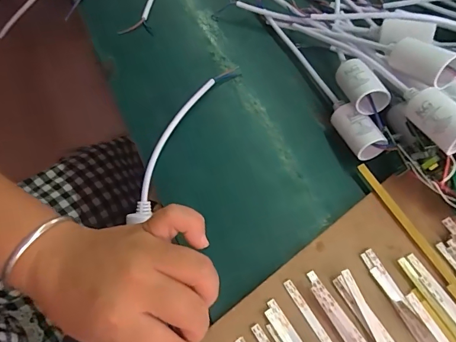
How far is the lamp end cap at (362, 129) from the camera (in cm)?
33.0
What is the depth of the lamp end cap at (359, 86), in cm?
32.2
